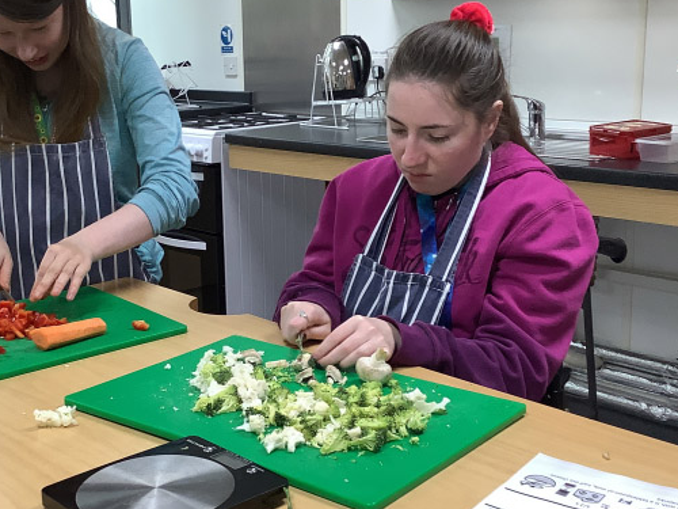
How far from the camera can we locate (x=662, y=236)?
9.90 feet

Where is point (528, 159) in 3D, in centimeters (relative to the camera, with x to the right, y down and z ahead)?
(33, -16, 158)

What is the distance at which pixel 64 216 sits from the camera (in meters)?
1.77

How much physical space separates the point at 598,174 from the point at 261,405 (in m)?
1.51

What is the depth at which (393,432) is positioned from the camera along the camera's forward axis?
1062 mm

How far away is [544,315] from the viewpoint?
4.62 ft

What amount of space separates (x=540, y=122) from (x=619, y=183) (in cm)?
54

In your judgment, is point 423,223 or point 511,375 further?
point 423,223

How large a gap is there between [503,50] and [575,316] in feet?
6.32

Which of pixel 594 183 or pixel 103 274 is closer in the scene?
pixel 103 274

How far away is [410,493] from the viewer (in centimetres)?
95

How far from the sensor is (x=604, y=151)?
2.54 meters

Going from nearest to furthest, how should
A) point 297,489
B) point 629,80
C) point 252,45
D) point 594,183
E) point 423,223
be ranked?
1. point 297,489
2. point 423,223
3. point 594,183
4. point 629,80
5. point 252,45

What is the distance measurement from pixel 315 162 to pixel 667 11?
117 centimetres

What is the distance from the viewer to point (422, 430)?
3.52 feet

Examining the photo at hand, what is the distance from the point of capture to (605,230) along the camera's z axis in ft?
10.4

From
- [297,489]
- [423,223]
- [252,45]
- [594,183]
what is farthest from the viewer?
[252,45]

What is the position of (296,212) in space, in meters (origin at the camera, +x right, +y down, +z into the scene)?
(-0.17, -0.17, 3.60)

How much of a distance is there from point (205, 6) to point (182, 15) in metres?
0.19

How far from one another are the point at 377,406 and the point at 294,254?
2.56 meters

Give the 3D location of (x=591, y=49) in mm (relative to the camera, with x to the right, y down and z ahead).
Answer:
(824, -669, 2998)

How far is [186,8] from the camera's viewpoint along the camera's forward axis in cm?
437

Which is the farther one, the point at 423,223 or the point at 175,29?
the point at 175,29
